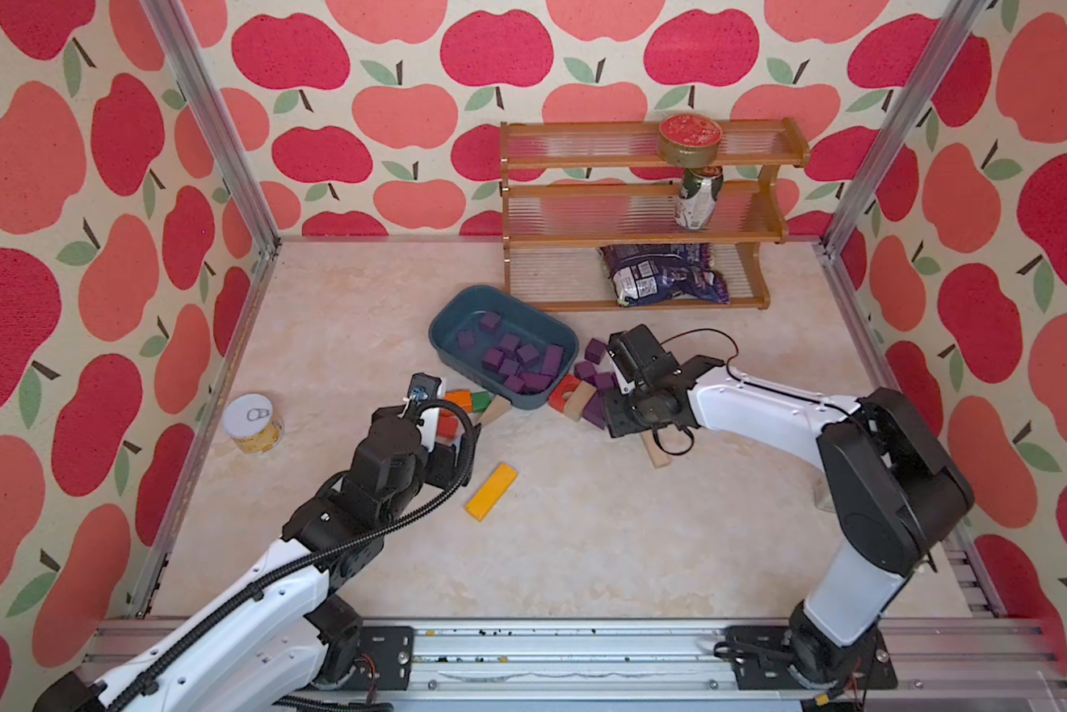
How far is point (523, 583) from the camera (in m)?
0.816
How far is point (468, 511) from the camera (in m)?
0.872
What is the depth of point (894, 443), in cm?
53.0
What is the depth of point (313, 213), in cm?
123.1
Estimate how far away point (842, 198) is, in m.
1.192
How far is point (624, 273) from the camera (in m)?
1.096
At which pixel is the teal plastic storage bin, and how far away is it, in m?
(494, 341), 1.047 m
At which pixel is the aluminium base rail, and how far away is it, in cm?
(592, 689), 74.9 cm
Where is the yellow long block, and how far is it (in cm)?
(494, 487), 89.5 cm
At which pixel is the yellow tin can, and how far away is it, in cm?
(252, 421), 90.8 cm
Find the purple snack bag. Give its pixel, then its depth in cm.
(640, 272), 107.7 cm
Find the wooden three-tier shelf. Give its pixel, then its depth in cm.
(598, 215), 121.7 cm
